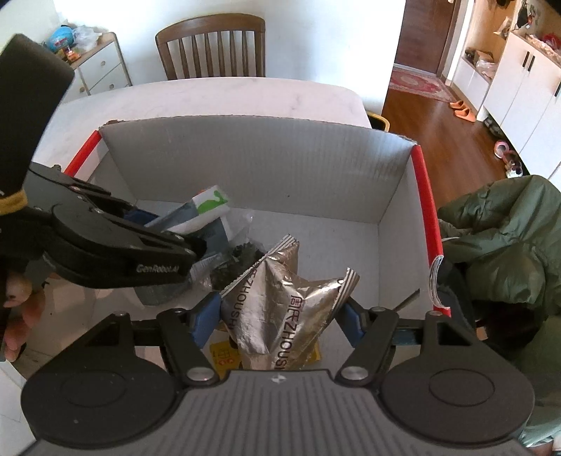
<question>Now determine: pixel (210, 98) or pixel (95, 190), which is farther from the camera?</question>
<answer>Pixel (210, 98).</answer>
<question>Which one is less deep in the scene, pixel (202, 63) or pixel (433, 359)?</question>
<answer>Pixel (433, 359).</answer>
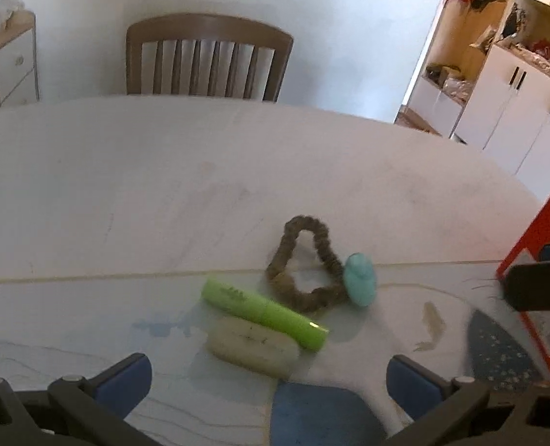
<question>Now determine: pixel (160, 284) or pixel (353, 47), which is farther from the camera?</question>
<answer>Pixel (353, 47).</answer>
<question>Which one is less deep in the scene, pixel (263, 326) or pixel (39, 43)?</question>
<answer>Pixel (263, 326).</answer>
